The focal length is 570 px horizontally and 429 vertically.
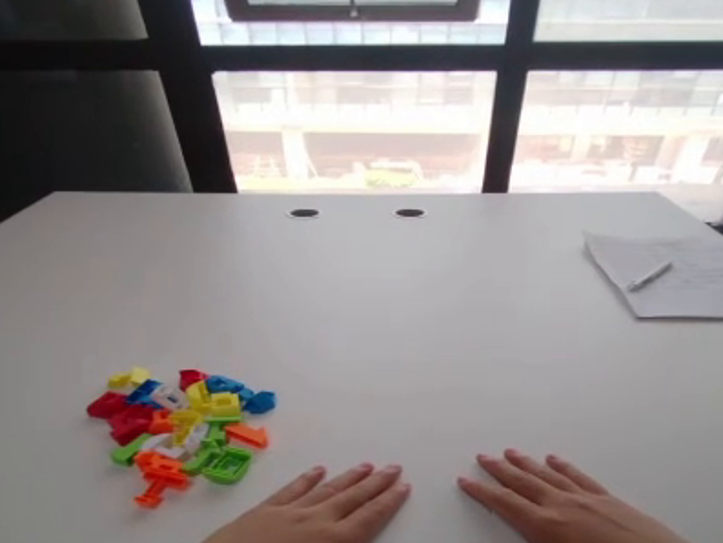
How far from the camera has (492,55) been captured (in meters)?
1.570

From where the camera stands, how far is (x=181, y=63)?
5.400 feet

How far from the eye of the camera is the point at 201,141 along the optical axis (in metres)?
1.730

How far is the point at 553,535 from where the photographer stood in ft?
1.031

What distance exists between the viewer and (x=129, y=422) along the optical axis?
490 mm

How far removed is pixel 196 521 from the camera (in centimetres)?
39.3
